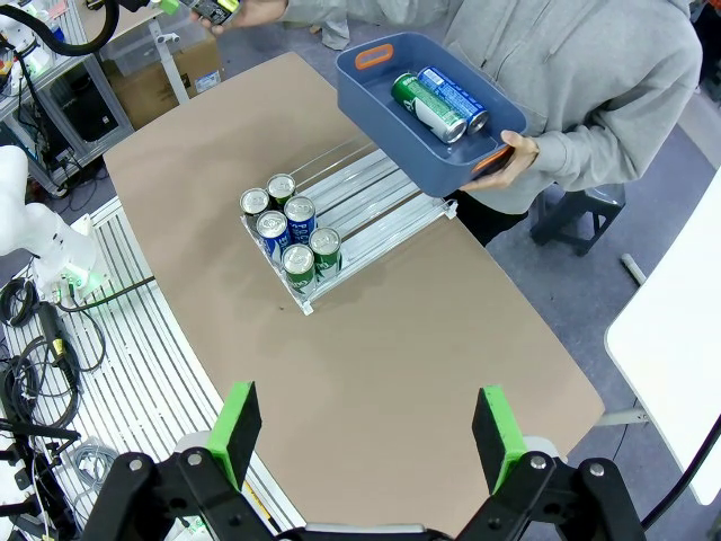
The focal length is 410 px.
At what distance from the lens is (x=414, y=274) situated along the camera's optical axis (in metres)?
0.792

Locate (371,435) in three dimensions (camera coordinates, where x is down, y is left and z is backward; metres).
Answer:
(0.276, -0.021, -0.687)

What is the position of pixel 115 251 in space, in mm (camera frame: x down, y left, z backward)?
(-74, 640, -930)

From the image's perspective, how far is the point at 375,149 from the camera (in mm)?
891

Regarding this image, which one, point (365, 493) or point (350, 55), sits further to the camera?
point (365, 493)

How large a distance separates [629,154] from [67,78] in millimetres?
2563

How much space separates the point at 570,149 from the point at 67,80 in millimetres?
2466

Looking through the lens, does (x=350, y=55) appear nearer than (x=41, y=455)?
Yes

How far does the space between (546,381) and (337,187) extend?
0.589 metres

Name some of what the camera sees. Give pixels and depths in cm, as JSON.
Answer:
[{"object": "table", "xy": [451, 372], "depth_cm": 72.9}]

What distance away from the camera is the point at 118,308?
87.7 cm

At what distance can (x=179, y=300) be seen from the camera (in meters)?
0.756

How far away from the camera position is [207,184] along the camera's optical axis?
847 mm

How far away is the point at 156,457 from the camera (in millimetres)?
766

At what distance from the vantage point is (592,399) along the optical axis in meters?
0.717

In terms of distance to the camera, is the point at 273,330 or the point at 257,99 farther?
the point at 257,99

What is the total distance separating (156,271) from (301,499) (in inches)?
21.08

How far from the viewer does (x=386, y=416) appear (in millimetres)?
699
